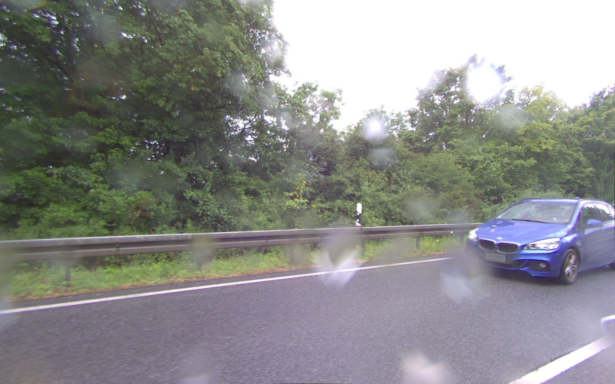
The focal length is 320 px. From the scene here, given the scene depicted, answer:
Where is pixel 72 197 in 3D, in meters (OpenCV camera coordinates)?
(-5.84, 0.07, 7.75)

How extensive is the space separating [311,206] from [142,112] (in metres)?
5.25

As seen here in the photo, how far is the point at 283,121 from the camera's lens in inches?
429

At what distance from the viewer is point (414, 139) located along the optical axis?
20.1 metres

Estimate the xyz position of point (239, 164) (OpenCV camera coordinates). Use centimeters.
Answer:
(-260, -107, 1167)

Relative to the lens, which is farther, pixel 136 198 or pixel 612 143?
pixel 612 143

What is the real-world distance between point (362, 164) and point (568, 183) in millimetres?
19030

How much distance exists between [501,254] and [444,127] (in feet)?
43.0

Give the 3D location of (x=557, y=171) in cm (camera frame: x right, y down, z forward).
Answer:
(1516, -136, 1927)

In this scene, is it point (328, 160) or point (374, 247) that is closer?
point (374, 247)

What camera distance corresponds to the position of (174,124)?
350 inches

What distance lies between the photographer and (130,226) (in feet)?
26.9

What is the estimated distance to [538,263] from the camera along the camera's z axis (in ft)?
20.8

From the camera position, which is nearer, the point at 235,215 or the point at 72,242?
the point at 72,242

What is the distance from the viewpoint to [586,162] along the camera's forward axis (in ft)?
78.0

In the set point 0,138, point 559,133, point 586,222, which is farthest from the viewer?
point 559,133

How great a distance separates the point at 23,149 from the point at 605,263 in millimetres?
13937

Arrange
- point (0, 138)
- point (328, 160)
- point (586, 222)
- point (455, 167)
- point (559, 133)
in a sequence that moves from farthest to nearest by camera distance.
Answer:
point (559, 133) > point (455, 167) > point (328, 160) > point (0, 138) > point (586, 222)

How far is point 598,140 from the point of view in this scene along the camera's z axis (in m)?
22.8

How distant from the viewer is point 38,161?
816 cm

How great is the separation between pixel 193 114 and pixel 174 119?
1402mm

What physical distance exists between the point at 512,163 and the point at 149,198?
17.3 metres

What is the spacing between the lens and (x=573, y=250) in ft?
19.9
